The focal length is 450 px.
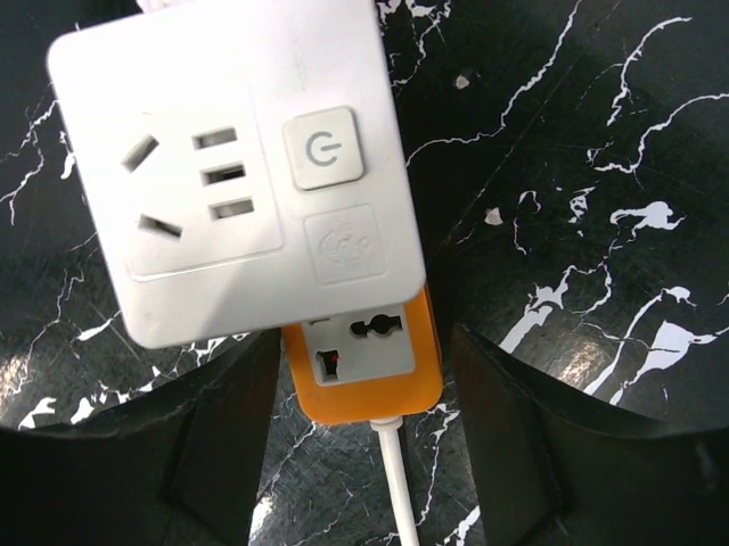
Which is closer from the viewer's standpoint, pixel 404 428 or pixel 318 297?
pixel 318 297

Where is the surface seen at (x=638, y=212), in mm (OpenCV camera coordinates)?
(95, -23, 156)

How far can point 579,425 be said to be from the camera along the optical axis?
66 millimetres

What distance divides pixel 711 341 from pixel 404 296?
14.4cm

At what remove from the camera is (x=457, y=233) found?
0.541 feet

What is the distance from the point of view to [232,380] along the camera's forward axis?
0.101m

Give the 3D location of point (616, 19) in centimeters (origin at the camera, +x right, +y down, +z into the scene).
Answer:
(8.3, -8.6, 14.7)

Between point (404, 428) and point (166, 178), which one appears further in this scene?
point (404, 428)

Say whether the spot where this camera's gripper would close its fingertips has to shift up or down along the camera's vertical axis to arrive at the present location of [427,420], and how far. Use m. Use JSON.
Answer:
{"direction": "down", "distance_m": 0.038}

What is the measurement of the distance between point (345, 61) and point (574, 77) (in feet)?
0.369

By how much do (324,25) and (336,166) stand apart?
0.076 ft

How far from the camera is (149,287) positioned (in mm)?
83

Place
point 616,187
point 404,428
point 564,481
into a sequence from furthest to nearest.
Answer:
point 404,428, point 616,187, point 564,481

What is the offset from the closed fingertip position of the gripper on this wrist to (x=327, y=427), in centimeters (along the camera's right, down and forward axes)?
(-1.5, 4.2, 3.5)

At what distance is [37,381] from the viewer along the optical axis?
197 mm

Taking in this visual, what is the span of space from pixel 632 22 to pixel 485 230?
0.273ft

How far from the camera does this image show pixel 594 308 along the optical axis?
163 millimetres

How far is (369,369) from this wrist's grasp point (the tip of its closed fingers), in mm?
11

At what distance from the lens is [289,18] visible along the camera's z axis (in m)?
0.073

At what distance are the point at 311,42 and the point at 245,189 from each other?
27 mm

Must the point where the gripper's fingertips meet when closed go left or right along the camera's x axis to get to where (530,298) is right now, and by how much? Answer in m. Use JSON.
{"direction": "right", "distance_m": 0.062}

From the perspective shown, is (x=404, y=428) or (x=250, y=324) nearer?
(x=250, y=324)

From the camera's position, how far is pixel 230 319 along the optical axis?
0.083 m

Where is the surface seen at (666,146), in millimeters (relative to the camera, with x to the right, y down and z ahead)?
(102, -45, 152)

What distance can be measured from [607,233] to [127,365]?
19.9 centimetres

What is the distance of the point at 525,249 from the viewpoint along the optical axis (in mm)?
163

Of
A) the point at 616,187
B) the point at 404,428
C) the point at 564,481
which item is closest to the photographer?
the point at 564,481
